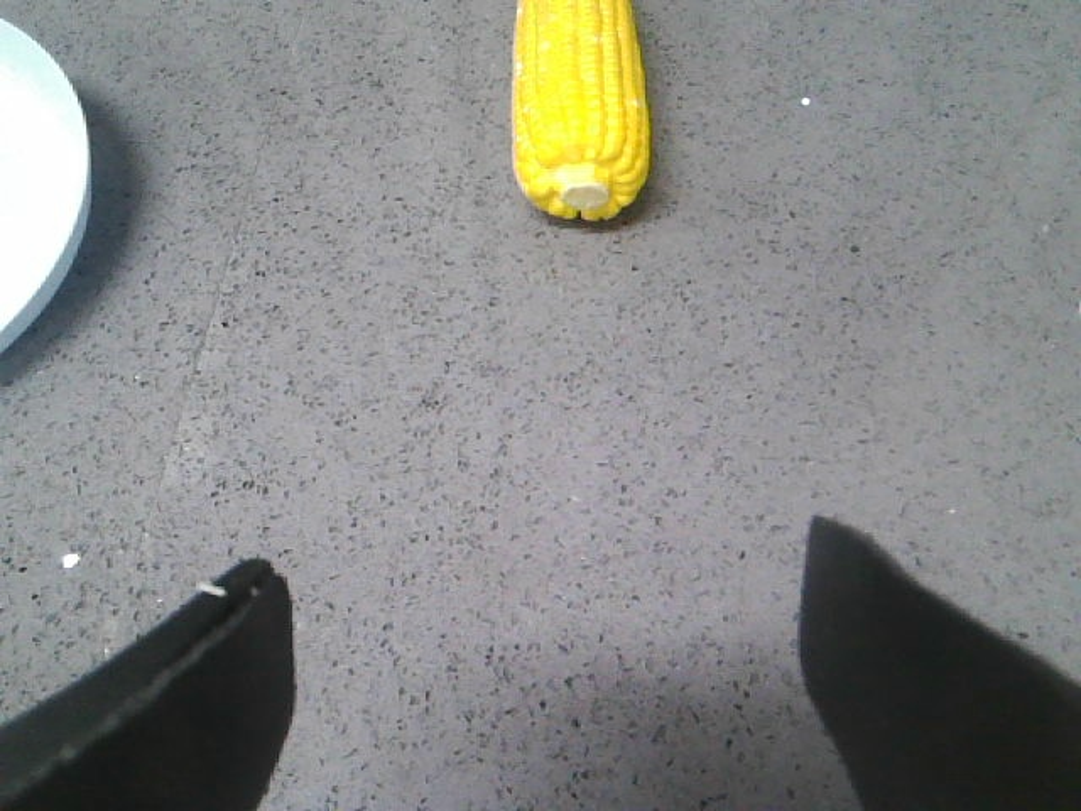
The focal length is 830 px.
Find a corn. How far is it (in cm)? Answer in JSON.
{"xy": [580, 76], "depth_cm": 30.2}
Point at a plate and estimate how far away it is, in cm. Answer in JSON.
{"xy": [43, 125], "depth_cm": 34.3}
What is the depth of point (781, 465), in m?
0.27
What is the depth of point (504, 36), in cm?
38.3
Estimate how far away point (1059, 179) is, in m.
0.33
